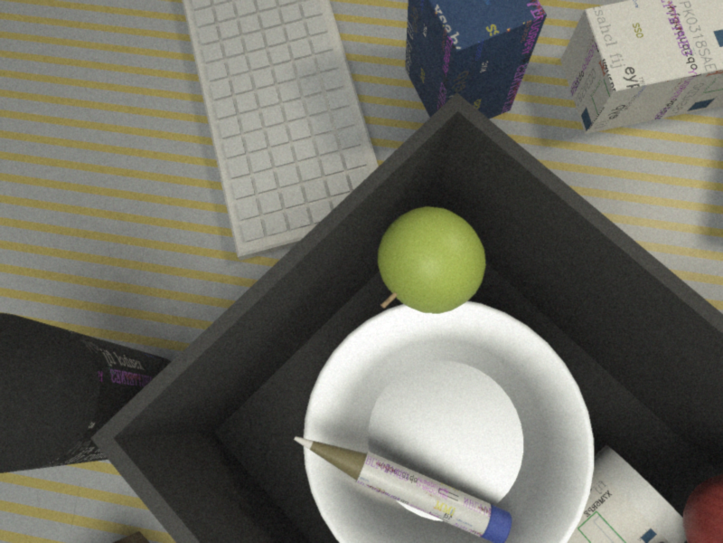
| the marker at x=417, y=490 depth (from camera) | 0.306 m |
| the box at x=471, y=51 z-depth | 0.387 m |
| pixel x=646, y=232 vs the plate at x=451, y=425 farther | Pixel x=646, y=232 |
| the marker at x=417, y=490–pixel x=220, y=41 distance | 0.415 m |
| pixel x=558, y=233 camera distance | 0.334 m |
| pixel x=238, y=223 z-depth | 0.474 m |
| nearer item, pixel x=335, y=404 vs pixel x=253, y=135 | Pixel x=335, y=404 |
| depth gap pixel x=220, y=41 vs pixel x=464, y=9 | 0.130 m |
